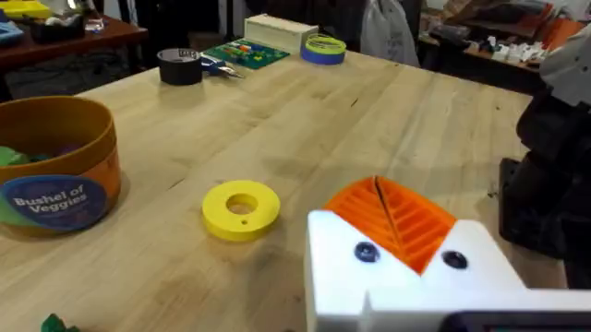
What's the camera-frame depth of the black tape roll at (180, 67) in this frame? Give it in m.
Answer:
0.656
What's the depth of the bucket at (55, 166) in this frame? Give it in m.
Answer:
0.294
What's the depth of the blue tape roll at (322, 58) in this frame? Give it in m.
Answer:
0.857
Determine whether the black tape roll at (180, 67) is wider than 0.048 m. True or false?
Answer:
true
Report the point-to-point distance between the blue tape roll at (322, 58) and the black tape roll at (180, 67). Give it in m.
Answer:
0.367
